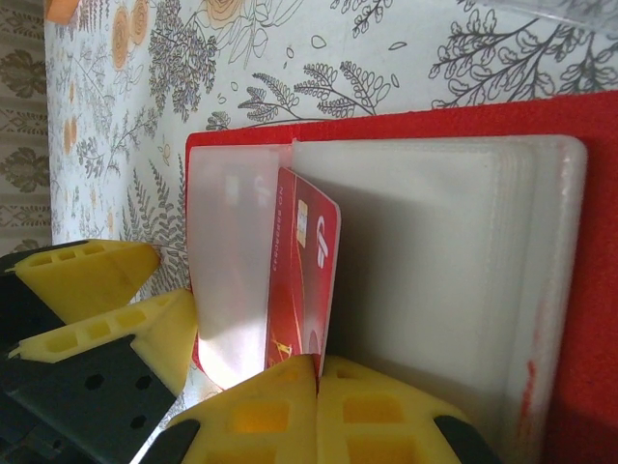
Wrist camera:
**Check: the spot at pixel (435, 159) nearer than 2 inches to camera?**
no

**the depth at the spot at pixel (369, 271) (inches)?**
3.5 inches

**the depth at the spot at pixel (331, 111) (inches)?**
4.2 inches

